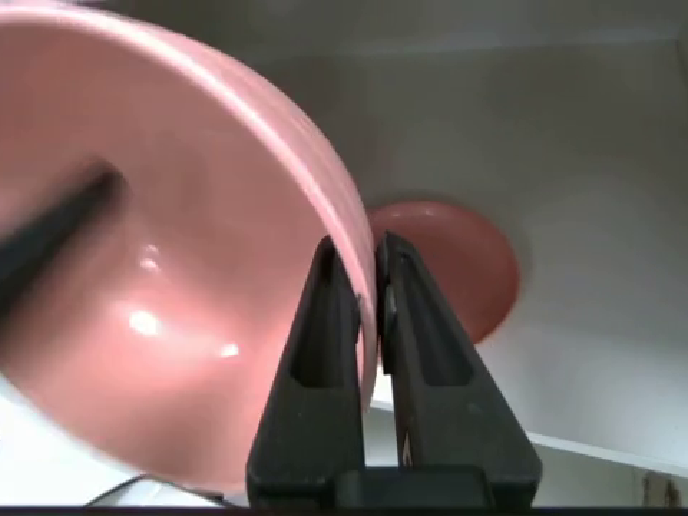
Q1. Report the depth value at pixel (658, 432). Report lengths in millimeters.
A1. 293 millimeters

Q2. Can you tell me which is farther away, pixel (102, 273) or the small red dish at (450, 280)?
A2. The small red dish at (450, 280)

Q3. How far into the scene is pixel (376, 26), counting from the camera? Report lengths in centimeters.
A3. 57 centimeters

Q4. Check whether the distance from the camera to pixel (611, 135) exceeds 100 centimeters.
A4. No

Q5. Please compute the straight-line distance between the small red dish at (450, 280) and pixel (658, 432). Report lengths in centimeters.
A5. 17 centimeters

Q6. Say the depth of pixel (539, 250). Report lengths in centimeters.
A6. 39 centimeters

